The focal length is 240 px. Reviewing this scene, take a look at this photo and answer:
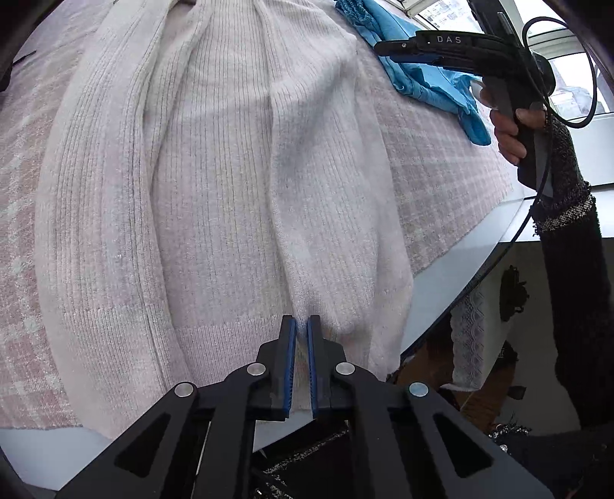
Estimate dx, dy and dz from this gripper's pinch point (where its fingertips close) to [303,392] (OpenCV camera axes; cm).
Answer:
(0.0, 5.5, 0.9)

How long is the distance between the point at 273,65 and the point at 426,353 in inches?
43.69

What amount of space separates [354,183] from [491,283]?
0.92 metres

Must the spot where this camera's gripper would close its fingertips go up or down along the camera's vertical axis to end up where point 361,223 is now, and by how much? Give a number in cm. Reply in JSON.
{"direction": "up", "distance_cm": 5.7}

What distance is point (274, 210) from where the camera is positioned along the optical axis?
131mm

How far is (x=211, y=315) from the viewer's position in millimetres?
120

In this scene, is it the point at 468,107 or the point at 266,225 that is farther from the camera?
the point at 468,107

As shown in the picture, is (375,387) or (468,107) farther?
(468,107)

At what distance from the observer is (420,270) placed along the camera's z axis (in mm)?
210

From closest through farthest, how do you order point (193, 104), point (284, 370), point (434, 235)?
point (284, 370), point (193, 104), point (434, 235)

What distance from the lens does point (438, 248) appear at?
0.23m

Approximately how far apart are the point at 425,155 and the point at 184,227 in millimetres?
260

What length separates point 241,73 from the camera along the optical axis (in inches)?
5.12

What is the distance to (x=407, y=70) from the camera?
0.22 m

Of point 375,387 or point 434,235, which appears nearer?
point 375,387

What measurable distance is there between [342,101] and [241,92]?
7.8 cm

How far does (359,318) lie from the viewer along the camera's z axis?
0.433ft

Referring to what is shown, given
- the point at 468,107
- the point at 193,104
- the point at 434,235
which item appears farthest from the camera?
the point at 468,107

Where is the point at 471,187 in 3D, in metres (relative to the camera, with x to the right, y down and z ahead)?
(0.270, -0.114, 0.298)

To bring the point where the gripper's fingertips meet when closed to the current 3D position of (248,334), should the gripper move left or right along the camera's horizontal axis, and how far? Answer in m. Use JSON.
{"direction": "left", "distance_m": 0.031}

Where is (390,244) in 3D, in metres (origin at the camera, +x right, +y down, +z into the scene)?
(0.066, -0.010, 0.172)

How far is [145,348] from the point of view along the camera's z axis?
8.2 centimetres

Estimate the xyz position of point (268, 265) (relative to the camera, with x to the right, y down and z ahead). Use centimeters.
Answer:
(-2.0, 0.4, 13.4)

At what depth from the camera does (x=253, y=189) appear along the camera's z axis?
0.14 meters

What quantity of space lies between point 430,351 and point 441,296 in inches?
35.51

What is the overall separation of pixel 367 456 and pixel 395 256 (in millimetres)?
153

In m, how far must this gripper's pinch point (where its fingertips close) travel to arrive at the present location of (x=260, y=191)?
0.08
